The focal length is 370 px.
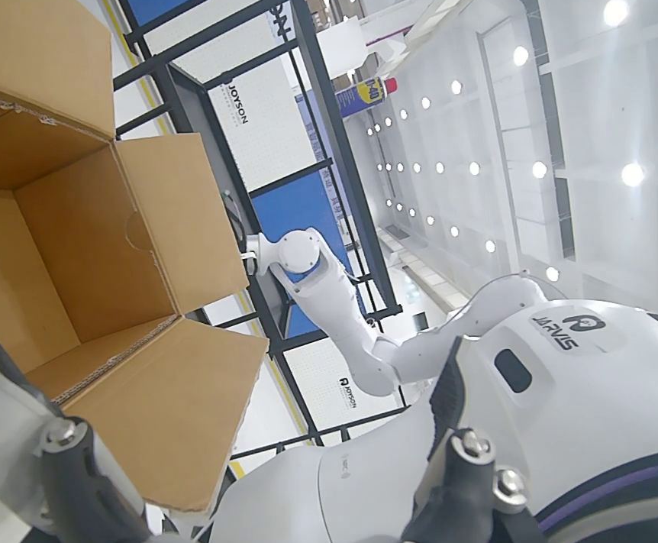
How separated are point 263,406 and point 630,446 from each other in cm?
291.4

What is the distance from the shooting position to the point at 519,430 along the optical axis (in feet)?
1.09

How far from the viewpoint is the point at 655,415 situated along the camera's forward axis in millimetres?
283

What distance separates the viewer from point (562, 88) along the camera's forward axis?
460.5 cm

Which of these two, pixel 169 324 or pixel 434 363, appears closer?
pixel 169 324

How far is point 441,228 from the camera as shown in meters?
6.93

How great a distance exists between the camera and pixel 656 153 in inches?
156.38

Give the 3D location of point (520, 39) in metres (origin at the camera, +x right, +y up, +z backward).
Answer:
(2.218, 2.682, -4.769)

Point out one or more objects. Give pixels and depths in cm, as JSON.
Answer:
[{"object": "spray can", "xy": [366, 95], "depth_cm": 99.6}]

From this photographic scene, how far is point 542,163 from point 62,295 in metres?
5.72

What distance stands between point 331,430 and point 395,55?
5.58m

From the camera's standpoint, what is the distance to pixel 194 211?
0.51 meters

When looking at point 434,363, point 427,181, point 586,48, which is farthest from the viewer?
point 427,181

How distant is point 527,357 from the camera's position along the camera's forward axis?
0.38m

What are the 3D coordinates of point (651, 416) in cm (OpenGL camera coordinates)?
(24.8, -10.9, -28.3)

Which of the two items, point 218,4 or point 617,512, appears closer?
point 617,512

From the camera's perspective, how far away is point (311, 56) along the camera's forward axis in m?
0.89

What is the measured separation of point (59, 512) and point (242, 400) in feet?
0.77
